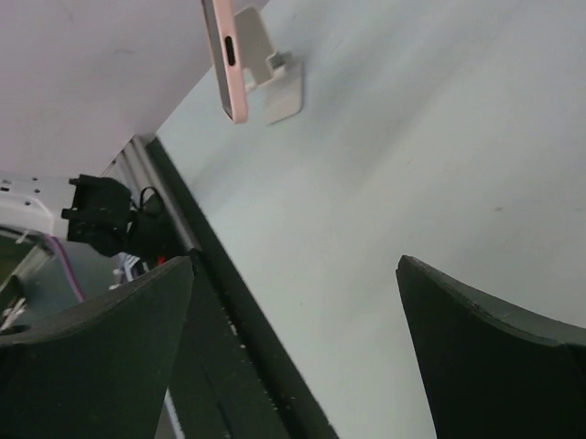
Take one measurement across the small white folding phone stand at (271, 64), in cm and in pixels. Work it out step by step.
True size ≈ 12.6 cm
Edges: (264, 24), (282, 118)
Size in the image = √((282 - 264)² + (118 - 24)²) = 96 px
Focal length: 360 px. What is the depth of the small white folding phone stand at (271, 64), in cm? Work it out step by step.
Distance from the camera = focal length × true size / size in the image = 360 × 12.6 / 96 = 47.2 cm
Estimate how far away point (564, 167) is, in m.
0.31
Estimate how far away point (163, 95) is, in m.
0.74
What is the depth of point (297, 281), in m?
0.41
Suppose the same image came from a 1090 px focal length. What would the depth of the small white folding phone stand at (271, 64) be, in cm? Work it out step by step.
Distance from the camera = focal length × true size / size in the image = 1090 × 12.6 / 96 = 143.1 cm
